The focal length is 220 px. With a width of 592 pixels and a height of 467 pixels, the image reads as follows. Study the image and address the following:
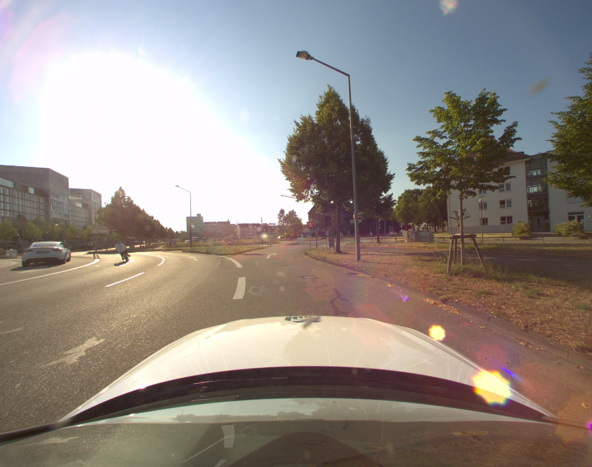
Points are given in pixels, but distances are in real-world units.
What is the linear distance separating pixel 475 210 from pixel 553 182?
34145mm

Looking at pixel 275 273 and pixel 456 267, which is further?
pixel 275 273

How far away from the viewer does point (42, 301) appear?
19.0ft

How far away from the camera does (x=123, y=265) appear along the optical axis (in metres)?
14.0

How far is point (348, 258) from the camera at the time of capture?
12.4 meters

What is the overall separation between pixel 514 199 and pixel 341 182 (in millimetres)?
39657

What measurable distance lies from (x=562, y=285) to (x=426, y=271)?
298 cm

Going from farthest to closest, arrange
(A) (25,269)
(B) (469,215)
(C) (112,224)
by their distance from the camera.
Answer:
(C) (112,224), (B) (469,215), (A) (25,269)

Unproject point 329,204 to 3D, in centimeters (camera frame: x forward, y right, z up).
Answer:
(1903, 247, 234)

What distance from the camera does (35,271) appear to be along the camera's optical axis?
12.6 meters

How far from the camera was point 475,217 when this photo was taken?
3944 cm

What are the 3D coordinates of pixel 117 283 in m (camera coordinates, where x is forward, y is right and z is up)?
(7.94, -6.53, -1.80)

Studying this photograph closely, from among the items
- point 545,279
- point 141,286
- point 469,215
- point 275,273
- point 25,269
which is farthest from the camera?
point 469,215

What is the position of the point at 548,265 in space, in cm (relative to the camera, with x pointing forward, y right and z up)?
(762, 856, -113)

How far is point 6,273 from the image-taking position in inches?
469

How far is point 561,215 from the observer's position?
32459 mm

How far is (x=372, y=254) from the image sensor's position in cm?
1424

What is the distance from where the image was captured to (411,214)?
186ft

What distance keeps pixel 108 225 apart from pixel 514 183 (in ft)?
268

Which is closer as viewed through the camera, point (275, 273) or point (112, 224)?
point (275, 273)

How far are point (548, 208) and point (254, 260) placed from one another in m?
45.7

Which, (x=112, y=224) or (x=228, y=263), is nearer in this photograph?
(x=228, y=263)

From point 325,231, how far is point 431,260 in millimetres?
68007
